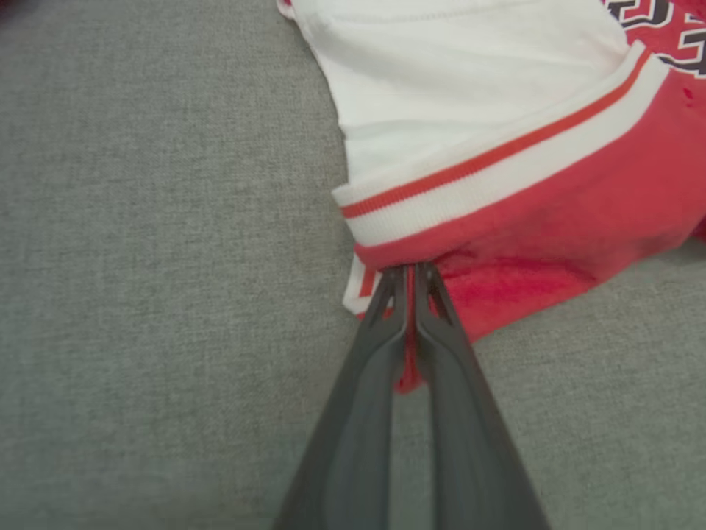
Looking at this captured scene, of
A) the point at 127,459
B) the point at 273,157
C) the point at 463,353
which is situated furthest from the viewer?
the point at 273,157

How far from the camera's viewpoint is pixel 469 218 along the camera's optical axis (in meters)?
0.093

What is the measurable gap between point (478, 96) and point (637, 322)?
0.332 feet

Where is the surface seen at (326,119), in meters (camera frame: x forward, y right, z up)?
(0.138, -0.010, 0.056)

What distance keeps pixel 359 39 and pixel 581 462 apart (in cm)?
17.0

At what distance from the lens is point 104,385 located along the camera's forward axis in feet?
0.366

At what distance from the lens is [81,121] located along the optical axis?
13.8 centimetres

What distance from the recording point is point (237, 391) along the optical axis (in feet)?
0.364

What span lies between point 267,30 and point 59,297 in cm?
12.8

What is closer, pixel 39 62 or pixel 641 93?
pixel 641 93

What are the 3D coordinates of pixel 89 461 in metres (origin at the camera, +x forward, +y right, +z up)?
(0.107, -0.073, -0.054)

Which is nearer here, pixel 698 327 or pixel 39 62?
pixel 698 327

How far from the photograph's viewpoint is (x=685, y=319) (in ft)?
0.378

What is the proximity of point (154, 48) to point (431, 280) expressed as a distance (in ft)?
0.486

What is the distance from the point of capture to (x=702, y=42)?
146 millimetres

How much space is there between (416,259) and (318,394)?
0.166ft

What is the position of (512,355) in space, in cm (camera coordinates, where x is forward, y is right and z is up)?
(11.3, 5.2, -3.0)

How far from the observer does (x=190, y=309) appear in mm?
117

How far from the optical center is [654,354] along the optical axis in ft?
0.369

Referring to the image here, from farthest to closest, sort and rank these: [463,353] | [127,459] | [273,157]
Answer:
1. [273,157]
2. [127,459]
3. [463,353]

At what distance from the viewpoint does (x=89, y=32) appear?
15.4cm

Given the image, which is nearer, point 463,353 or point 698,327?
point 463,353

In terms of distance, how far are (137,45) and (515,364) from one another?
0.191 m
